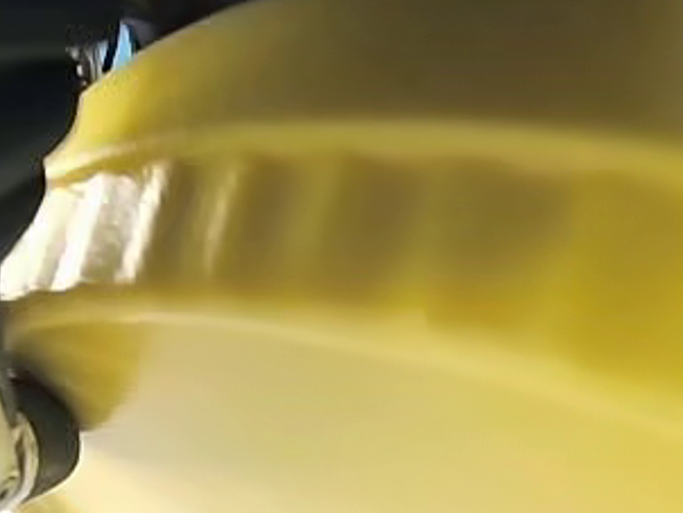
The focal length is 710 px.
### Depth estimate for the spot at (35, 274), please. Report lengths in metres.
0.082

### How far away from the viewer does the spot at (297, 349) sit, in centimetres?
7.3

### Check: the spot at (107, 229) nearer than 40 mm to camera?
No.

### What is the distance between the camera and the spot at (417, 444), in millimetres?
78

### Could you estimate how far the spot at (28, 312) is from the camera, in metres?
0.085

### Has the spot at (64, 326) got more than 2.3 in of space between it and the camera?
Yes.

